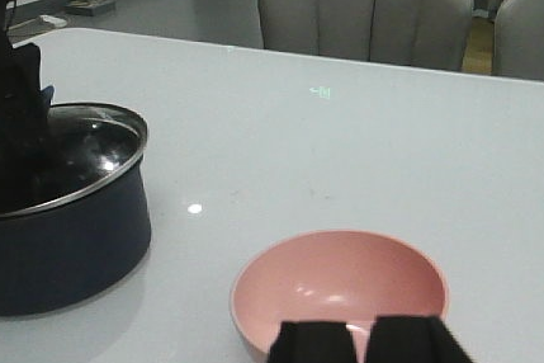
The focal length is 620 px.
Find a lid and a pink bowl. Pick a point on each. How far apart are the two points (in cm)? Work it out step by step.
Lid: at (100, 138), depth ≈ 49.6 cm
Pink bowl: at (351, 278), depth ≈ 43.9 cm
Difference across the image ≈ 22.3 cm
Depth difference = 49.6 - 43.9 = 5.7 cm
Total distance = sqrt(difference across the image^2 + depth difference^2) = sqrt(22.3^2 + 5.7^2) = 23.0 cm
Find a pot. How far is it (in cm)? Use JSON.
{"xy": [38, 237], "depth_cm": 41.9}
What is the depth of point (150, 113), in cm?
77.4
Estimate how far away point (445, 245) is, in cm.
52.5
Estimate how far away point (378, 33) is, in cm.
139.0
